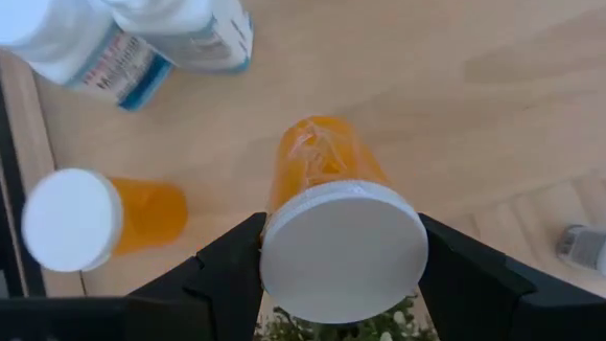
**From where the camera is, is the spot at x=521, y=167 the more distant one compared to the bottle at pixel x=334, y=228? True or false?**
True

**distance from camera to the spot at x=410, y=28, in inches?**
7.8

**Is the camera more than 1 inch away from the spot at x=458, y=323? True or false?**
True

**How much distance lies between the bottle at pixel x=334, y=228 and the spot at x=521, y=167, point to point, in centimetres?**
14.8

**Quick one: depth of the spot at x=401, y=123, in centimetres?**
19.5

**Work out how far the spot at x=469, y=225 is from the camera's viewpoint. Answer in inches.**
12.4

